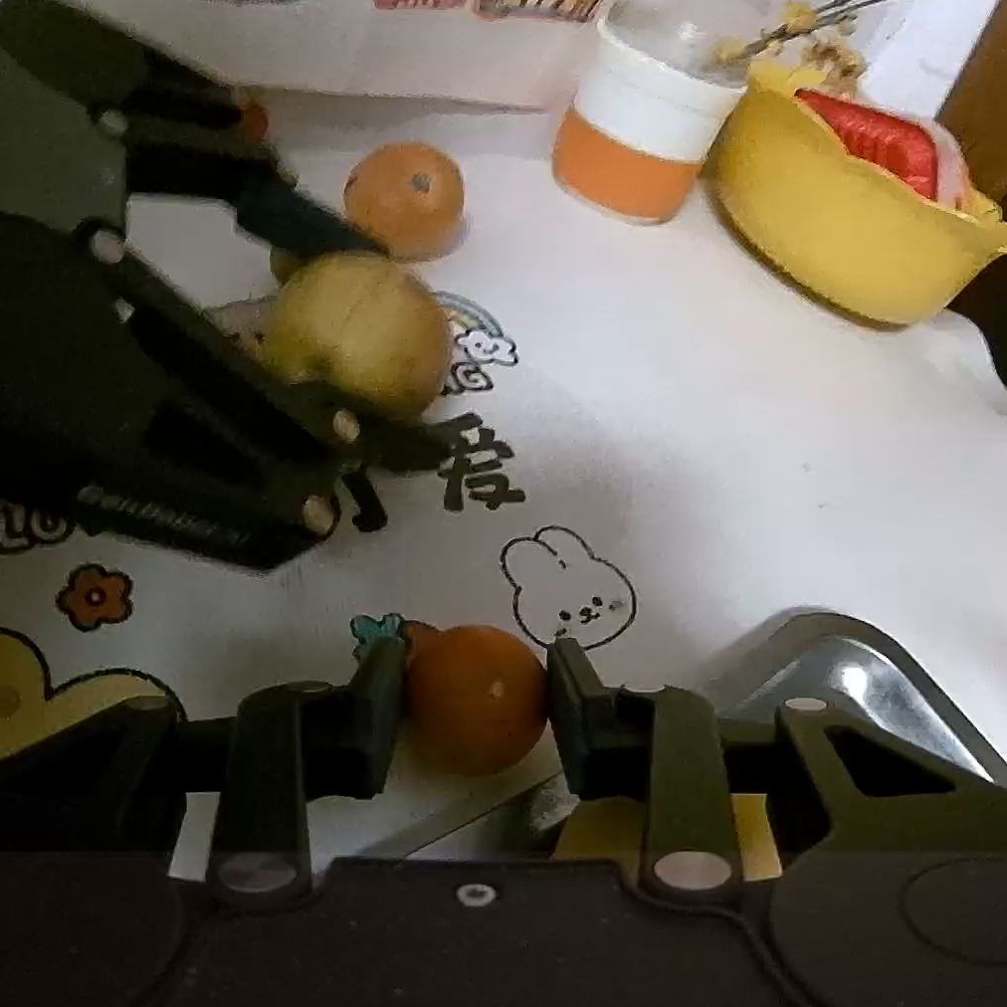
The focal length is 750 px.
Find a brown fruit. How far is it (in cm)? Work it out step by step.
Pixel: (476, 685)
Edge pixels: (475, 626), (475, 775)
Apparent span = 775 − 626 = 149 px
Real span ≈ 2.9 cm
Distance from the camera = focal length × real span ÷ apparent span = 750 × 2.9 ÷ 149 = 14.6 cm
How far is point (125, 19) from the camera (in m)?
0.23
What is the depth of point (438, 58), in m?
0.32
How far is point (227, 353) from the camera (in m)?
0.13
